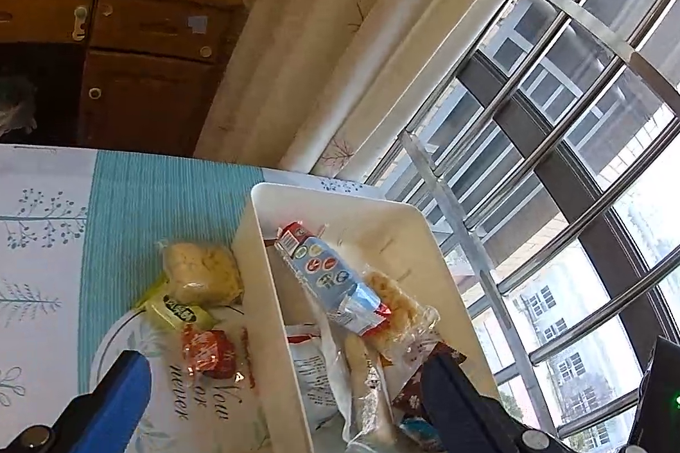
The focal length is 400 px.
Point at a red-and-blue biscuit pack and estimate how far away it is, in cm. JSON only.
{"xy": [349, 302], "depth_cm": 33.2}
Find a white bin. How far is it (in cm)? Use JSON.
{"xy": [385, 235], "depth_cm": 54.0}
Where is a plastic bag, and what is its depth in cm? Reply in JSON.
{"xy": [203, 276], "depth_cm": 37.7}
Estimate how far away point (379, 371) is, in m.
0.34
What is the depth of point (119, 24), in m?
0.76
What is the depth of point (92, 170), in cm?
44.1
